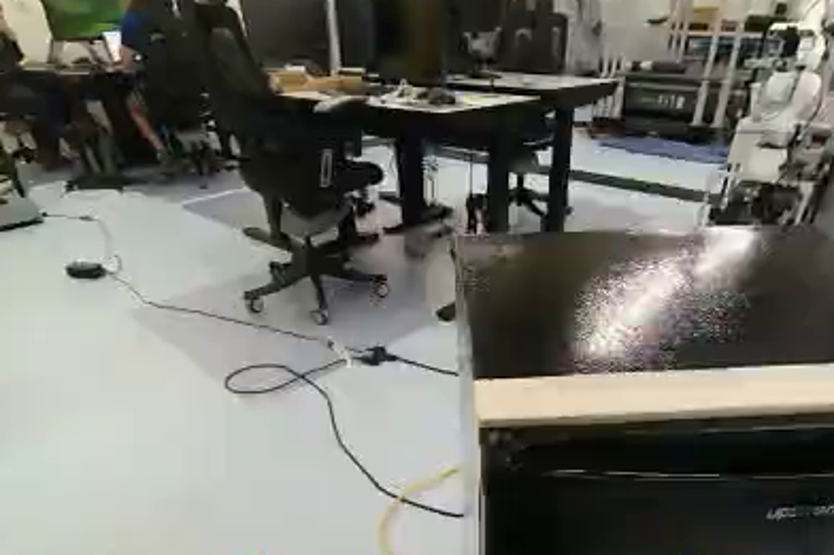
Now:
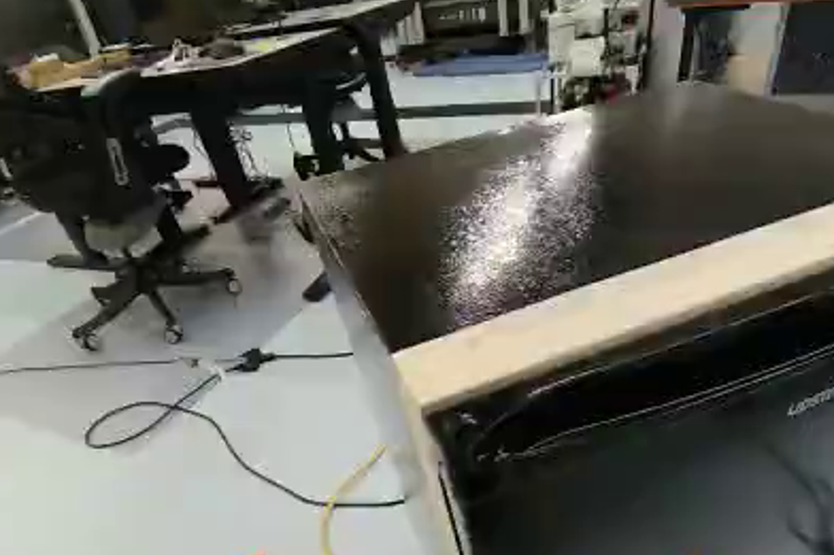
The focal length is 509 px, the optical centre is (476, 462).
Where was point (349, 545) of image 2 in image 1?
[403, 538]
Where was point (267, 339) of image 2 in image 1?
[394, 341]
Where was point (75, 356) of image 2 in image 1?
[240, 312]
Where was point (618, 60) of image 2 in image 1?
[796, 174]
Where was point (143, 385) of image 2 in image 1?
[283, 352]
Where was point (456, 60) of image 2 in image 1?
[643, 138]
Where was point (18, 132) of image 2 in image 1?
[256, 125]
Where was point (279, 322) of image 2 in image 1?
[409, 330]
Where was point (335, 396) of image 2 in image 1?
[434, 407]
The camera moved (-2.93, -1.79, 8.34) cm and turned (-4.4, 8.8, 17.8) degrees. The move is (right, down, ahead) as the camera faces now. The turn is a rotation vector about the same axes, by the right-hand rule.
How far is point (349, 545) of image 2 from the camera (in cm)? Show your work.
Match in image 1: (403, 538)
Lens distortion: small
With the camera's turn undone = (403, 538) rotated by (4.4, -8.8, -17.8) degrees = (345, 532)
Shift in y = 532 - 545 = -13 px
Pixels from centre = 532 - 462 = 70 px
Depth = (focal length × move down - pixels from centre × move ahead) / shift = (509 × (-1.79) - 70 × 8.34) / (-13) = (-911.11 - 583.8) / (-13) = -1494.91 / (-13) = 115.0 cm
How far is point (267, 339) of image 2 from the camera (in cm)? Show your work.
Match in image 1: (394, 341)
Lens distortion: small
With the camera's turn undone = (394, 341) rotated by (4.4, -8.8, -17.8) degrees = (268, 339)
Shift in x = 268 - 267 = 1 px, too small to triangulate
Depth by eye ≈ 182.2 cm
